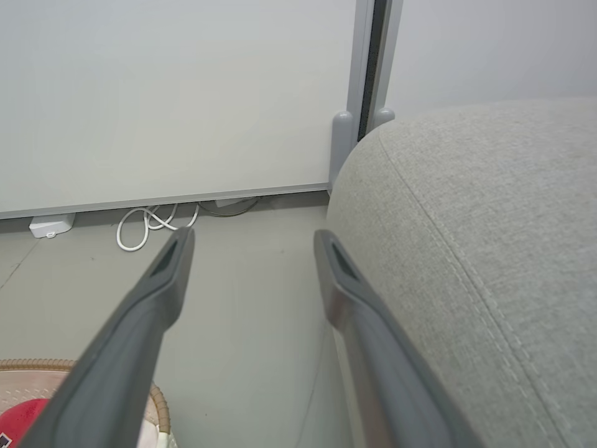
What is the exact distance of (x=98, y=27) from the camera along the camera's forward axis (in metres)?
0.444

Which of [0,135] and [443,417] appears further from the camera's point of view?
[0,135]

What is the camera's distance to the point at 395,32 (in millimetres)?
527

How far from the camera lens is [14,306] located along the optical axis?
526 millimetres

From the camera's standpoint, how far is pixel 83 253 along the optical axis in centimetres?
63.7

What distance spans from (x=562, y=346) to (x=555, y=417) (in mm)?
29

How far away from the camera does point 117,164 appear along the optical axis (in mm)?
599

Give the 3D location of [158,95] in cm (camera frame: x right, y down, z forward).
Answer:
(-25.6, -23.7, 52.8)

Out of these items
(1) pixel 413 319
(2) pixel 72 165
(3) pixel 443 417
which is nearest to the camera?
(3) pixel 443 417

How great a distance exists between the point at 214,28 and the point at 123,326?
54.6 cm

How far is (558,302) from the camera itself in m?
0.148

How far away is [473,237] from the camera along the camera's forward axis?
18.9 centimetres

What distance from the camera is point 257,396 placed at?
0.435 m

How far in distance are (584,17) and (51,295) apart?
1112 millimetres

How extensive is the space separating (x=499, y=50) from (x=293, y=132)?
38.9 cm

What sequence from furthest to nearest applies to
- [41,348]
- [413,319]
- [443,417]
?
[41,348] → [413,319] → [443,417]

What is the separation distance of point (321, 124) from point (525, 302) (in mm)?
520

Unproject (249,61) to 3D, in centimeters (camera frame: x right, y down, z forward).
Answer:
(-8.6, -28.3, 51.8)

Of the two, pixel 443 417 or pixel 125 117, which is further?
pixel 125 117

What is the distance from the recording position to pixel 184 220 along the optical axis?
28.41 inches

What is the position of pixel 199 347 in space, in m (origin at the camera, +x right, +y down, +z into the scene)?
(-0.164, 0.204, 0.486)

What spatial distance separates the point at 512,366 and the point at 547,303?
1.33 inches

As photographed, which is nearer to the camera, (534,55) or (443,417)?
(443,417)
